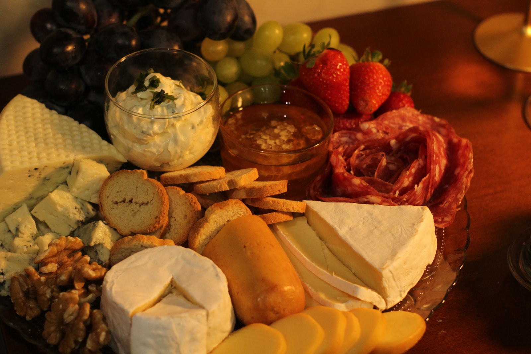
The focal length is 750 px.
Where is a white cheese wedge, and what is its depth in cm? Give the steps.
Location: (378, 242)
Edge pixels: (306, 210), (427, 264)
Apparent size = √((427 − 306)² + (264 − 210)²) = 133 px
Actual size ≈ 8.5 cm
Depth = focal length × actual size ÷ apparent size = 750 × 8.5 ÷ 133 = 47.9 cm
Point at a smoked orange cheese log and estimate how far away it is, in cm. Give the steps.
Location: (256, 271)
Edge pixels: (228, 223), (283, 317)
Apparent size = √((283 − 228)² + (317 − 223)²) = 109 px
Actual size ≈ 6.7 cm
Depth = focal length × actual size ÷ apparent size = 750 × 6.7 ÷ 109 = 46.1 cm
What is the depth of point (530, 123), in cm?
61.4
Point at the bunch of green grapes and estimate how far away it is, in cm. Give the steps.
Location: (266, 54)
Edge pixels: (213, 66), (339, 38)
Apparent size = √((339 − 213)² + (66 − 38)²) = 129 px
Actual size ≈ 10.3 cm
Depth = focal length × actual size ÷ apparent size = 750 × 10.3 ÷ 129 = 59.9 cm
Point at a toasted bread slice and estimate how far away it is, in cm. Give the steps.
Location: (133, 202)
Edge pixels: (101, 185), (167, 221)
Apparent size = √((167 − 101)² + (221 − 185)²) = 75 px
Actual size ≈ 5.0 cm
Depth = focal length × actual size ÷ apparent size = 750 × 5.0 ÷ 75 = 50.0 cm
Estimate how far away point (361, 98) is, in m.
0.563
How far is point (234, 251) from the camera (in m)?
0.472
